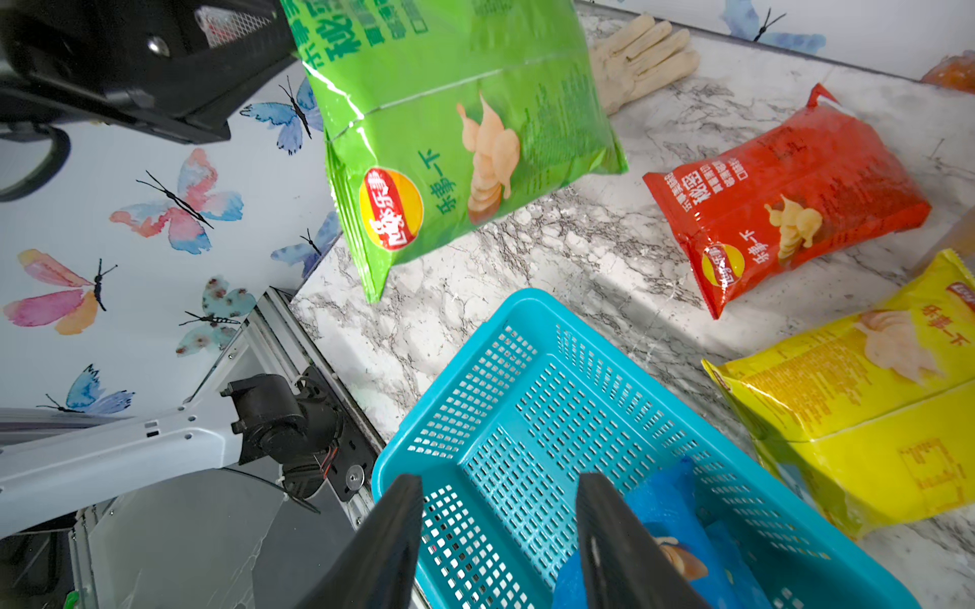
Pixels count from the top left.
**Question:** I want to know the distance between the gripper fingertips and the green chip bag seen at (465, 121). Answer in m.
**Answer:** approx 0.15 m

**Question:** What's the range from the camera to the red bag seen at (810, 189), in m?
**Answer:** Around 0.32 m.

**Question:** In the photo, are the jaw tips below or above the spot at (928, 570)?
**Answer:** The jaw tips appear above the spot at (928, 570) in the photo.

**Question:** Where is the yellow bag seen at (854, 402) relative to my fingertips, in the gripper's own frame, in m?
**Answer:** In gripper coordinates, the offset from the fingertips to the yellow bag seen at (854, 402) is 0.28 m right, 0.09 m down and 0.14 m forward.

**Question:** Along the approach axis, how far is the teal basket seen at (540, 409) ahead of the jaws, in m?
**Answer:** Approx. 0.25 m.

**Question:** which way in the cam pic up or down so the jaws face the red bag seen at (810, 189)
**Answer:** Go up to aim at the red bag seen at (810, 189).

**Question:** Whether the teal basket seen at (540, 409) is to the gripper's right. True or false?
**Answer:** True.

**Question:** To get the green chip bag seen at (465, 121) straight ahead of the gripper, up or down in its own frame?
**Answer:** To aim directly at the green chip bag seen at (465, 121), the end effector must shift, in its own frame, up.

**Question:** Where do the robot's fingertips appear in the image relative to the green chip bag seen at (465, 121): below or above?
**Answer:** In the image, the robot's fingertips are below the green chip bag seen at (465, 121).

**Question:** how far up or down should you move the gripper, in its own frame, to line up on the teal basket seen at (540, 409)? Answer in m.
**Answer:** The TCP, moving up or down in the tool frame to center on the teal basket seen at (540, 409), needs to go 0.20 m down.

